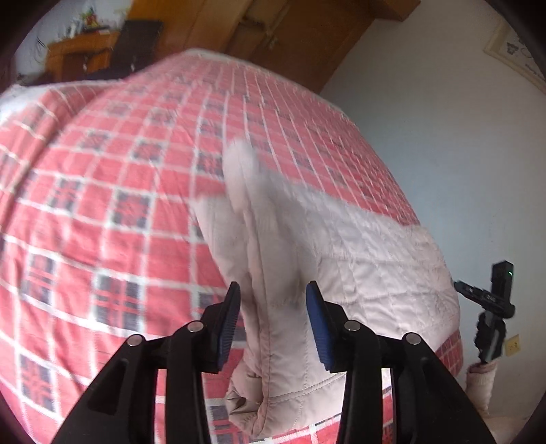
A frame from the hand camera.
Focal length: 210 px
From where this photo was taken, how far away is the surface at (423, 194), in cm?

About 104.7 cm.

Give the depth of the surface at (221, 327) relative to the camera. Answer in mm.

About 77 mm.

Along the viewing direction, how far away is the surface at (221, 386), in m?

About 0.135 m.

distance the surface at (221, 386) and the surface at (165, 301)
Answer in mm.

About 86 mm.

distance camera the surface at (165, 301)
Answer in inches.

About 6.0 in.

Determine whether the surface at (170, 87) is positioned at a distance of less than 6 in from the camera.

Nope.

